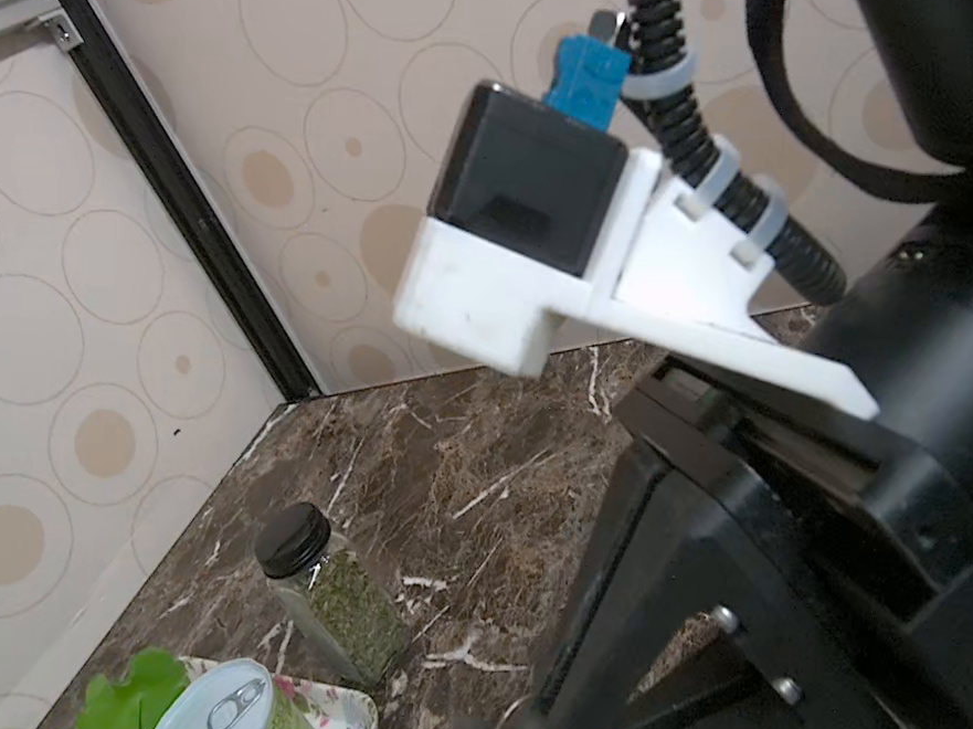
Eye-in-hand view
Q: To grasp the spice jar at (332, 597), what opening width is needed in centimetres? Tell me briefly.
A: The true width of the spice jar at (332, 597) is 5 cm.
Q: How long is the spice jar at (332, 597) in actual size in centimetres? Tell me briefly.
A: The true length of the spice jar at (332, 597), not its pixel size, is 11 cm.
Q: What depth does the camera see the spice jar at (332, 597) at in centimetres? Tell me briefly.
A: The depth of the spice jar at (332, 597) is 42 cm.
